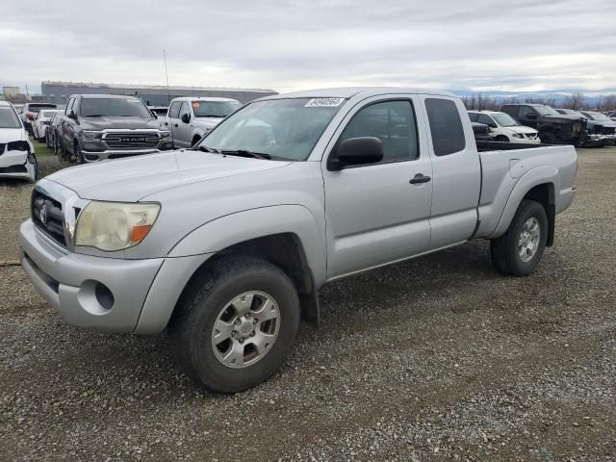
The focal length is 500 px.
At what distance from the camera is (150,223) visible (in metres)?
2.64

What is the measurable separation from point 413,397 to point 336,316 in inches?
50.0

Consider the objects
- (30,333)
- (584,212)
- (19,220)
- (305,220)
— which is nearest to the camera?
(305,220)

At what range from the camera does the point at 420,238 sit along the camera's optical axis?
4020mm

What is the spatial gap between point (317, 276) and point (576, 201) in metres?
8.26

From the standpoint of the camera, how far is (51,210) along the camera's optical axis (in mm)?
3061

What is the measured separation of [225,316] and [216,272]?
28 centimetres

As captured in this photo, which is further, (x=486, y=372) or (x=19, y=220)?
(x=19, y=220)

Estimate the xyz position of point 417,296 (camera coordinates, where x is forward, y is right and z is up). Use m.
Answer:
(4.68, 1.01, -0.61)

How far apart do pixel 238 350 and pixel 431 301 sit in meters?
2.18

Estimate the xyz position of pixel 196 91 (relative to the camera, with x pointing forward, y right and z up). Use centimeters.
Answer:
(4509, -994, 1244)

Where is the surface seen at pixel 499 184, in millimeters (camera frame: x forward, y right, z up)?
(4664, 1768, 432)

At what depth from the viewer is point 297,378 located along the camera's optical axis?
3.29 m

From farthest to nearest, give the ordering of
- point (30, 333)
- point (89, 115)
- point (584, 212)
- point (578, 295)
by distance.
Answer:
point (89, 115) > point (584, 212) > point (578, 295) > point (30, 333)

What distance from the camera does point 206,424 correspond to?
2812 millimetres

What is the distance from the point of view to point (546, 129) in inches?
801

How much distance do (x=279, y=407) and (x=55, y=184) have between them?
197 cm

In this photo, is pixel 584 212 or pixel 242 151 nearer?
pixel 242 151

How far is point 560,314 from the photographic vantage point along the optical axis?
434 centimetres

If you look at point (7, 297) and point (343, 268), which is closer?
point (343, 268)

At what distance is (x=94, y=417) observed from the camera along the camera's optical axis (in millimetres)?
2861

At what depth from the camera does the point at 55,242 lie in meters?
3.02

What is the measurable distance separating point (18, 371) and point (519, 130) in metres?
17.3
